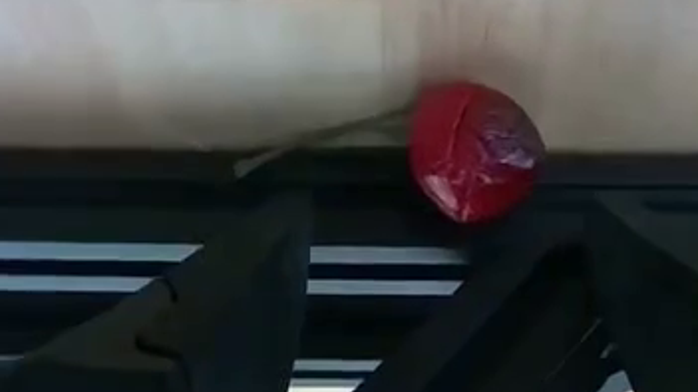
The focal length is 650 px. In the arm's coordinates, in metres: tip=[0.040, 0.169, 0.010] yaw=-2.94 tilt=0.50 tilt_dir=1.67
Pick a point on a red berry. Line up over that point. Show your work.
Red berry: pixel (474, 150)
Spot straight below the gripper: (465, 218)
Error right in the picture ≈ 0.000 m
Error up in the picture ≈ 0.012 m
Picture right, in the arm's axes = (cos(yaw), sin(yaw)) = (cos(-2.94), sin(-2.94)) = (-0.980, -0.200)
Picture up, in the arm's axes = (-sin(yaw), cos(yaw)) = (0.200, -0.980)
Move = error right * picture right + error up * picture up = 0.000 * (-0.980, -0.200) + 0.012 * (0.200, -0.980) = (0.002, -0.012) m
Goal = tip + move = (0.040, 0.169) + (0.002, -0.012) = (0.042, 0.157) m
Distance to move = sqrt(0.002^2 + (-0.012)^2) = 0.012 m
Lined up to begin with (within 0.02 m)? 0.012 < 0.02, so yes
